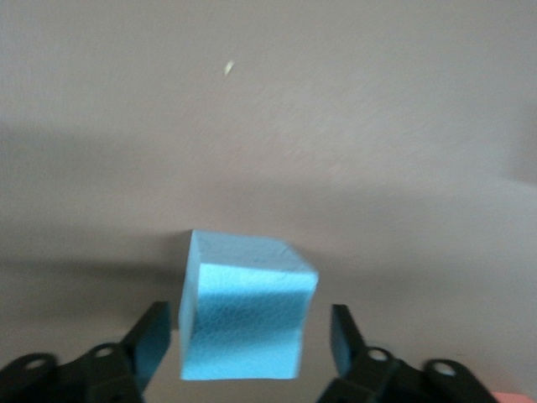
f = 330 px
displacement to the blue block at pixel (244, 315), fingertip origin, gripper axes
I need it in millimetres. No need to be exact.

2 mm left, 13 mm up, 14 mm back

